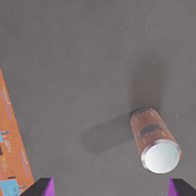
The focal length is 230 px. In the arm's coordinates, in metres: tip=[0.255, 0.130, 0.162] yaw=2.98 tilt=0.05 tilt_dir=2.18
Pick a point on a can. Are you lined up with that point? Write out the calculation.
Can: at (154, 142)
Spot straight below the gripper: (105, 96)
Gap right in the image ≈ 0.061 m
Gap up in the image ≈ -0.026 m
Image right, in the arm's axes = (cos(yaw), sin(yaw)) = (cos(2.98), sin(2.98)) = (-0.987, 0.161)
Image up, in the arm's axes = (-sin(yaw), cos(yaw)) = (-0.161, -0.987)
Move = gap right · image right + gap up · image up = 0.061 · (-0.987, 0.161) + (-0.026) · (-0.161, -0.987) = (-0.056, 0.035) m
Goal = tip + move = (0.255, 0.130) + (-0.056, 0.035) = (0.199, 0.165) m
Distance to move = √((-0.056)² + 0.035²) = 0.066 m
Lined up (within 0.02 m)? 0.066 ≥ 0.02, so no
